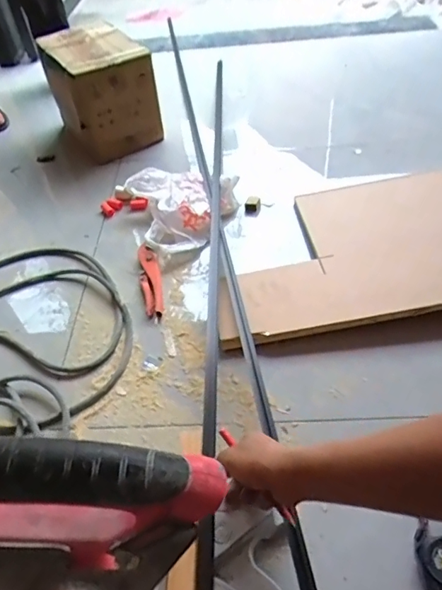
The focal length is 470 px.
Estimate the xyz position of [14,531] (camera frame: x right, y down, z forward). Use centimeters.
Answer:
(-13.2, 15.1, 30.2)

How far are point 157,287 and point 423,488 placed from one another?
0.643m

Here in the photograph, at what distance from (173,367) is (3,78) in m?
1.436

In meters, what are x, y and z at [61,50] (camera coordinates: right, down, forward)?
(-0.393, -0.604, 1.184)

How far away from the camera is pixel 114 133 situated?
3.969 feet

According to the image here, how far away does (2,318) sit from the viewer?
2.956ft

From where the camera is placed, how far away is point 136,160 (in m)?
1.269

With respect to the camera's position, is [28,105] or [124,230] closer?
[124,230]

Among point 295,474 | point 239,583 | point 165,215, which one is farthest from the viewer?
point 165,215

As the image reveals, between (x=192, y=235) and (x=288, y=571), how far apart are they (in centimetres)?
64.9

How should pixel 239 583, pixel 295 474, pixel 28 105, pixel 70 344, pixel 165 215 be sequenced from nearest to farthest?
1. pixel 295 474
2. pixel 239 583
3. pixel 70 344
4. pixel 165 215
5. pixel 28 105

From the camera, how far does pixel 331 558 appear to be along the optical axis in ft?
1.934

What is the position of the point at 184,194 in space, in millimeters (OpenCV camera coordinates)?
(-79, -218, 1040)

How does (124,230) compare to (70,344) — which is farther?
(124,230)

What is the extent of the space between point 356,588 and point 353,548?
4.3cm

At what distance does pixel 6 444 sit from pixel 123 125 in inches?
42.98

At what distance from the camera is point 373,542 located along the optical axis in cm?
58.9

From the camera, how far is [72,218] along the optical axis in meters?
1.099

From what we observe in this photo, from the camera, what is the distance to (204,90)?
1.690 m

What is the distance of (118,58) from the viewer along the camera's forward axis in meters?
1.121

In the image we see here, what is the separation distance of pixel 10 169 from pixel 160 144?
39.6cm

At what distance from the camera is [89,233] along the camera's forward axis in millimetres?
1053

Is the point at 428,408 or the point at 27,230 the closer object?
the point at 428,408
